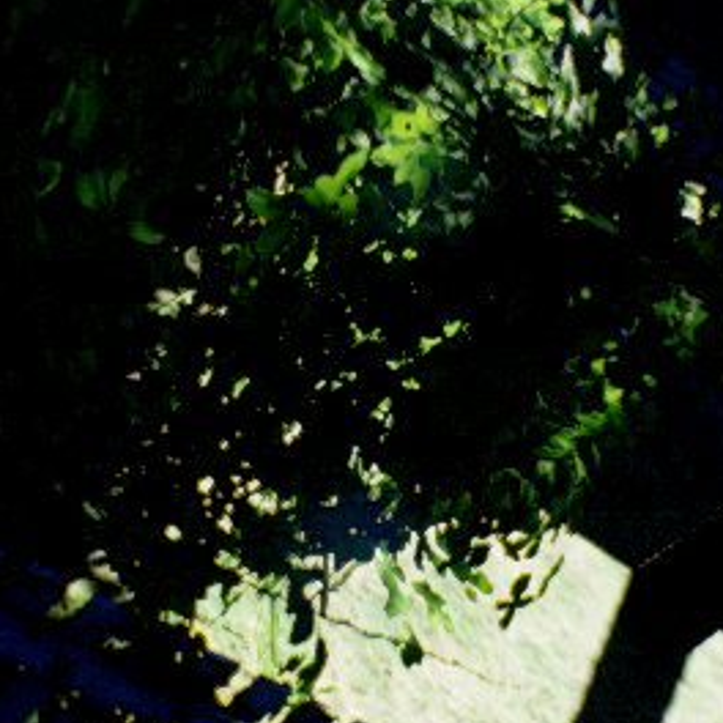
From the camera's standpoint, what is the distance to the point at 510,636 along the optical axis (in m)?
6.63

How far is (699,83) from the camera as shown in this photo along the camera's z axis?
47.8ft

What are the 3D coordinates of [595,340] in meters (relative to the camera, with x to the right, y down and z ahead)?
(0.58, -0.05, 2.14)

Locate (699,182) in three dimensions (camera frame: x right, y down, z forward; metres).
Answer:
(5.14, -2.74, 13.06)

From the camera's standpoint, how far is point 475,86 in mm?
1938

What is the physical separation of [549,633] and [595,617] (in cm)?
102

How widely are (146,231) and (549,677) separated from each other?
5674mm

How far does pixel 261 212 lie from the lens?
6.74 feet

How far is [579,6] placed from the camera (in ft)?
129

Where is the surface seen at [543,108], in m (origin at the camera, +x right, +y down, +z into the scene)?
(0.73, -1.02, 3.46)

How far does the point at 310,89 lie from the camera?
1.91 m

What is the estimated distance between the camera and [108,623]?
255 centimetres

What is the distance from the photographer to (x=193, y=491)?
2.27 meters

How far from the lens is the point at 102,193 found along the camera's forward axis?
200 cm
